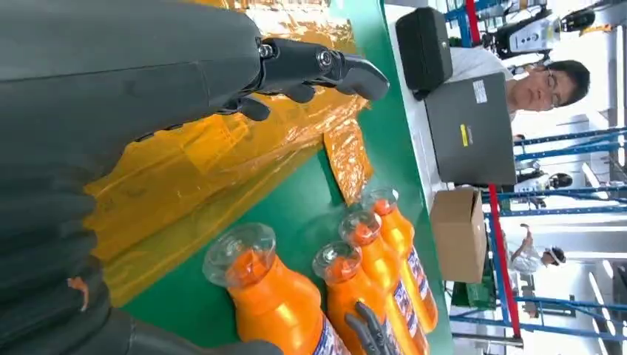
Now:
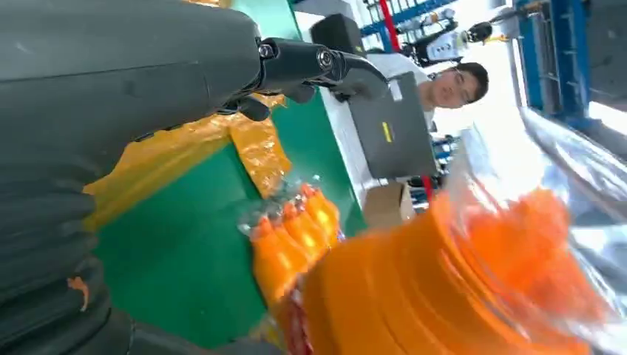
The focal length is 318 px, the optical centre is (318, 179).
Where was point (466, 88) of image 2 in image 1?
[559, 90]
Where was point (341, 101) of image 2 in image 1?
[418, 100]
